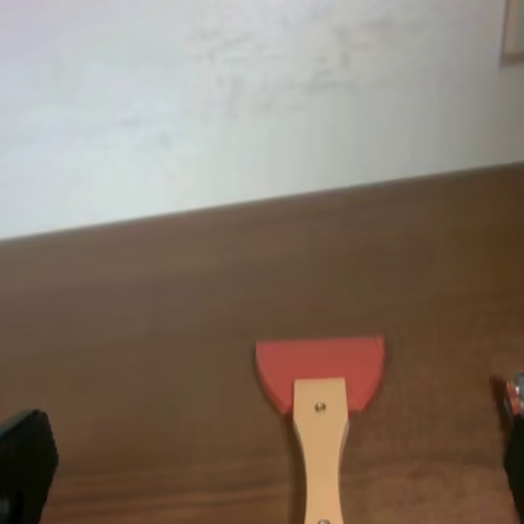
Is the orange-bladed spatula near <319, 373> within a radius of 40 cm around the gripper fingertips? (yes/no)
yes

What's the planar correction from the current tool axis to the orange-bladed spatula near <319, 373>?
3.0 cm to the right; 13.8 cm down

